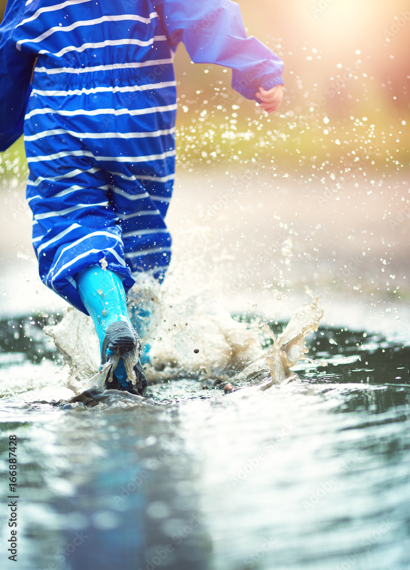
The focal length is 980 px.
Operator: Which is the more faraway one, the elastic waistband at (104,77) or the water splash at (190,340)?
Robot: The water splash
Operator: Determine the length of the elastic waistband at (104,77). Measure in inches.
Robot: 9.4 inches
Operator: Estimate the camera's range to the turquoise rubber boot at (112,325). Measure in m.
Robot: 1.515 metres
